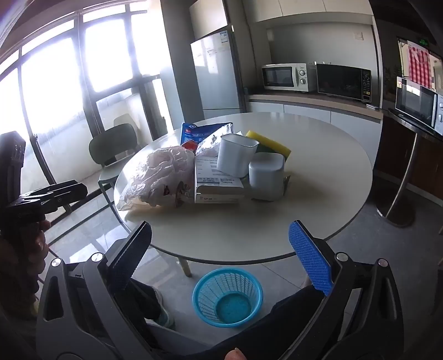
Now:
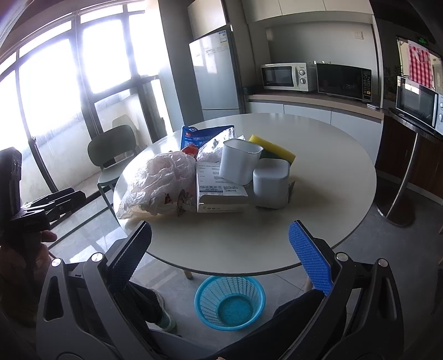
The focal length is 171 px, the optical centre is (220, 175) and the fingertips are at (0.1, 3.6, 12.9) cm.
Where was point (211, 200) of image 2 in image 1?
[207, 190]
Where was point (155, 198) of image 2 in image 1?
[155, 189]
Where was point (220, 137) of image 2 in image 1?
[218, 133]
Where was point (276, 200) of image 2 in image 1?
[271, 192]
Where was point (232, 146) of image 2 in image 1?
[229, 140]
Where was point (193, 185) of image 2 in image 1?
[191, 177]
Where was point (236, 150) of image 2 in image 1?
[233, 144]
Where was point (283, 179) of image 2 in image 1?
[277, 172]
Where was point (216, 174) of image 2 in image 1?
[214, 167]
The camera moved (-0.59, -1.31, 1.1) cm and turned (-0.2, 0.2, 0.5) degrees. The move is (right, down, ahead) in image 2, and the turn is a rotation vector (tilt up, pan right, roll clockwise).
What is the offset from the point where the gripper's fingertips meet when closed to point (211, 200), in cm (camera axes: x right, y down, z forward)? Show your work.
Match in image 1: (207, 190)
Lens distortion: small
With the camera's turn undone = (207, 190) rotated by (0.2, -0.2, -0.5) degrees = (207, 190)
Shift in y = 190 - 200 = -10 px
Pixels from centre = 190 - 175 = 15 px
Depth = (focal length * move down - pixels from centre * move ahead) / shift = (171 * (-1.31) - 15 * 1.1) / (-10) = (-224.01 - 16.5) / (-10) = -240.51 / (-10) = 24.1 cm
Right of the camera = (x - centre x) * depth / focal length = (211 - 220) * 24.1 / 171 = -1.3 cm
Down from the camera = (y - centre y) * depth / focal length = (200 - 175) * 24.1 / 171 = 3.5 cm
From the fingertips = (right, down, depth) - fingertips = (-1.3, 3.5, 24.1) - (0.1, 3.6, 12.9) = (-1.4, -0.1, 11.2) cm
If I closed now, would that point be between the fingertips? no
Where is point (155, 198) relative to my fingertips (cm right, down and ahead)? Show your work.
Match in image 1: (155, 189)
Lens distortion: small
With the camera's turn undone = (155, 189) rotated by (0.2, -0.2, -0.5) degrees = (154, 189)
Shift in y = 189 - 198 = -9 px, too small to triangulate
Depth ~ 27.5 cm
Right of the camera ~ -11.0 cm
Down from the camera ~ 3.9 cm
From the fingertips = (right, down, depth) - fingertips = (-11.0, 3.9, 27.5) - (0.1, 3.6, 12.9) = (-11.1, 0.3, 14.6) cm
If I closed now, would that point be between the fingertips? no
